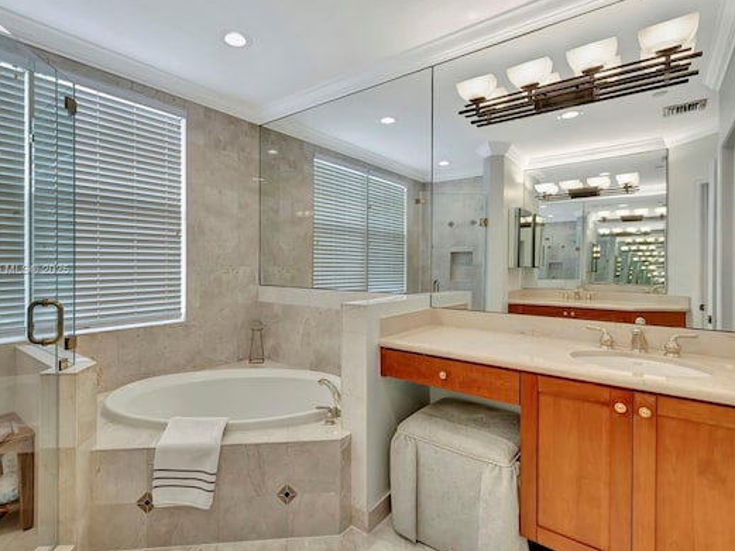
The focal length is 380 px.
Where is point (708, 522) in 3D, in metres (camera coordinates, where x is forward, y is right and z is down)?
(1.20, 0.98, 0.71)

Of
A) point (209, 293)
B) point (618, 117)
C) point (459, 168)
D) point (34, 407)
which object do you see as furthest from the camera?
point (209, 293)

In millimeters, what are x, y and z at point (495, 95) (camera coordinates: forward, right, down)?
(2143, 692, -989)

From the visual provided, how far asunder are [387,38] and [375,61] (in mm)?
244

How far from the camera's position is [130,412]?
202cm

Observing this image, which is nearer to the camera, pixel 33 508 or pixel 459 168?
pixel 33 508

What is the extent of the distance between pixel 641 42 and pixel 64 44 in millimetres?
2928

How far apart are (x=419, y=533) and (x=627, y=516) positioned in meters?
0.83

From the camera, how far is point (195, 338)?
8.90 feet

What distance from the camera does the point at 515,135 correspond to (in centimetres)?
214

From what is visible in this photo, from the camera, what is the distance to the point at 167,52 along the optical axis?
2.21 m

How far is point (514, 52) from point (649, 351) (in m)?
1.58

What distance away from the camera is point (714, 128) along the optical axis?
1656 millimetres

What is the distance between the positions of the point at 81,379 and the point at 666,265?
101 inches

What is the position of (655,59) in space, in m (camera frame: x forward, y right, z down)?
(1.74, 1.23, -0.93)

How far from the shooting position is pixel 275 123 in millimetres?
3051

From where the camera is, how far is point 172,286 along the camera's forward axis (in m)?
2.61

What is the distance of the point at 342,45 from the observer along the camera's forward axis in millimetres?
2194

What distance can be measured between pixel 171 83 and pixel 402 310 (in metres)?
2.16

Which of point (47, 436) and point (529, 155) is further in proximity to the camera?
point (529, 155)

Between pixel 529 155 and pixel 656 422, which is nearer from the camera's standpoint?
pixel 656 422

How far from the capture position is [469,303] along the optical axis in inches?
89.7

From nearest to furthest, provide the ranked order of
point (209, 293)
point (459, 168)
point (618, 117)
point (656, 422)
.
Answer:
point (656, 422)
point (618, 117)
point (459, 168)
point (209, 293)
